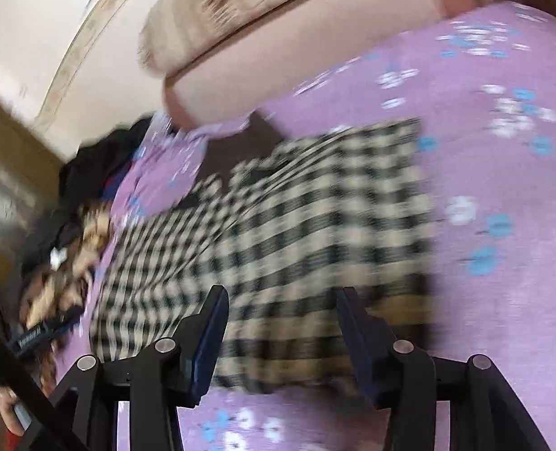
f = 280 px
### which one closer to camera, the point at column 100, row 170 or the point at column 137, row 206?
the point at column 137, row 206

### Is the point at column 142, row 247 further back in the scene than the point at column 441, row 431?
yes

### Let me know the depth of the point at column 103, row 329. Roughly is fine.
32cm

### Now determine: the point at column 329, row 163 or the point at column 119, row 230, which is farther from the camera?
the point at column 119, row 230

